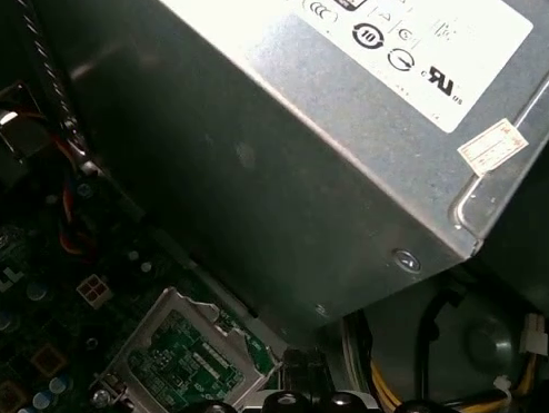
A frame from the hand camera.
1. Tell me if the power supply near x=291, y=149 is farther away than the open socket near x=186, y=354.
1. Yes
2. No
2.
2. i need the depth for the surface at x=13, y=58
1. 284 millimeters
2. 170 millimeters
2.
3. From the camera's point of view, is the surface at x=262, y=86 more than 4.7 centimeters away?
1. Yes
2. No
1.
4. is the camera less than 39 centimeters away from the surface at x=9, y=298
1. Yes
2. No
1.
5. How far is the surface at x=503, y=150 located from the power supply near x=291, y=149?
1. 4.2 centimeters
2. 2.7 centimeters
1.
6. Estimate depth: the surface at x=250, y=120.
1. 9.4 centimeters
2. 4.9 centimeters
1.
